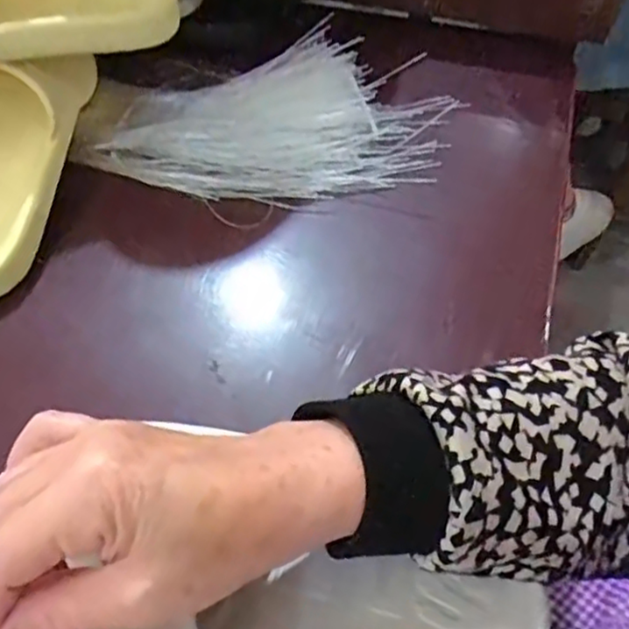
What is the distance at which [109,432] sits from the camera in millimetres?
229

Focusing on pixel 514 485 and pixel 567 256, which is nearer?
pixel 514 485

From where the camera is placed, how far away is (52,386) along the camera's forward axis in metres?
0.407

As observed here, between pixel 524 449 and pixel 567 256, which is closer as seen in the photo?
pixel 524 449

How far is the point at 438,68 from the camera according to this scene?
55.2cm

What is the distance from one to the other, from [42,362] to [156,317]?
0.246 feet

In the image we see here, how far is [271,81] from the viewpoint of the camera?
0.516 metres

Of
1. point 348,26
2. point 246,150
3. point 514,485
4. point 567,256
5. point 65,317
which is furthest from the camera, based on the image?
point 567,256

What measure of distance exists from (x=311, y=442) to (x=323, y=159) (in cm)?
27.7

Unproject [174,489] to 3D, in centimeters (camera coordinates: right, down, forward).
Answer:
(-4.6, 5.7, 21.8)

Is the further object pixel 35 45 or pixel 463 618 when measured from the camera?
pixel 35 45

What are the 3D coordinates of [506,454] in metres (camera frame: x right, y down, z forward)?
(0.083, 0.060, 0.286)

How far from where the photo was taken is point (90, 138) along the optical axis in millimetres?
494

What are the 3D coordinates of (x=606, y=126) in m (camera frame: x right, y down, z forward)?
(0.696, -0.448, 1.585)

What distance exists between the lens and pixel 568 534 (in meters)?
0.286

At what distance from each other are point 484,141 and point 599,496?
0.314 metres

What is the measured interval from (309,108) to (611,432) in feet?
1.058

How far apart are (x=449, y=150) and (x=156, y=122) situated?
223 millimetres

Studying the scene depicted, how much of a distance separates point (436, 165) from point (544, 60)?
0.613 ft

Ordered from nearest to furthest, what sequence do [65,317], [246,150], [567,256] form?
[65,317]
[246,150]
[567,256]

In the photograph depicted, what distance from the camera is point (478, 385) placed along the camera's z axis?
30.6 cm

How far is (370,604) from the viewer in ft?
0.995

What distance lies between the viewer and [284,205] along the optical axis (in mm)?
473
